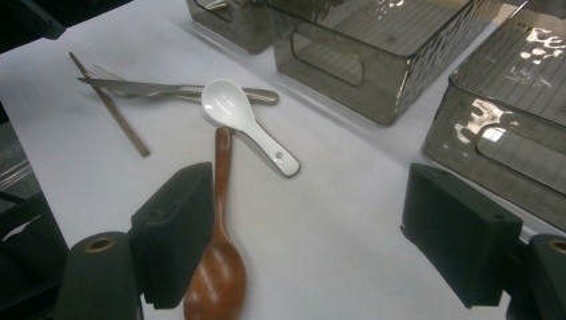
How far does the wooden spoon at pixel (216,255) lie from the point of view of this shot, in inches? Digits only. 7.7
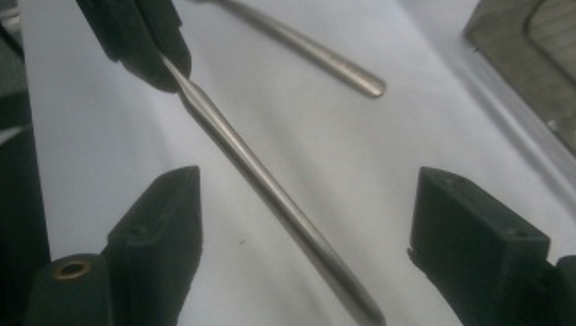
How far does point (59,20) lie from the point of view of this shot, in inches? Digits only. 9.9
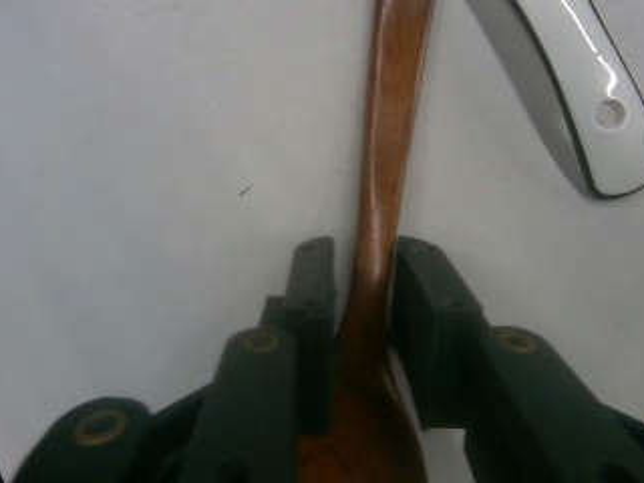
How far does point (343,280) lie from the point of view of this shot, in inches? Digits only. 4.0
